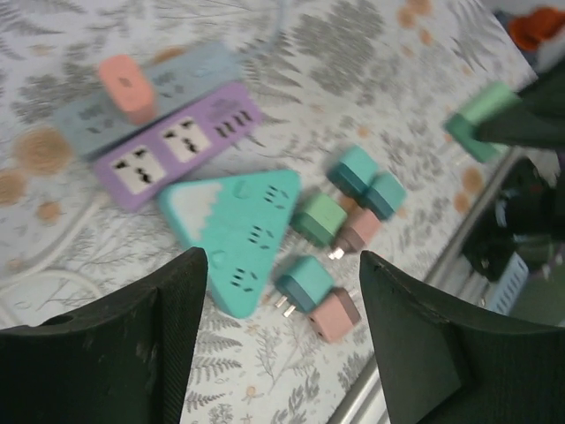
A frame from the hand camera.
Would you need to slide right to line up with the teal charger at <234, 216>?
no

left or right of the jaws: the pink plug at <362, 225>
right

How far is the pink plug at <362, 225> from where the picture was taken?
35.7 cm

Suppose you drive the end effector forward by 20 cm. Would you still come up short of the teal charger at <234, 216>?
no

